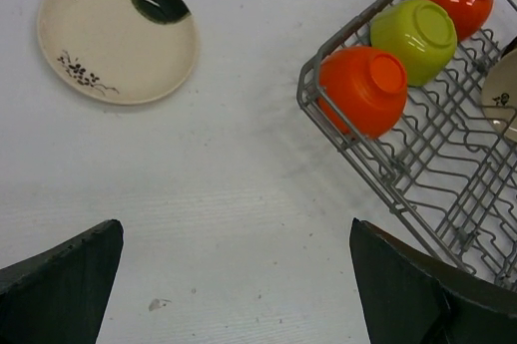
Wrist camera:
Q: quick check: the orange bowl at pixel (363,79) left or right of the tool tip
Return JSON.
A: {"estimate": "right"}
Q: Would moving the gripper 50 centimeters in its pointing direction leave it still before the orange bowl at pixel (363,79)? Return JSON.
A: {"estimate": false}
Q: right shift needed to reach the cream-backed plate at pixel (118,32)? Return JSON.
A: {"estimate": false}
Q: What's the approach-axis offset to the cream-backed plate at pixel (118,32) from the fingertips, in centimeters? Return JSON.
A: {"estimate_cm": 29.3}
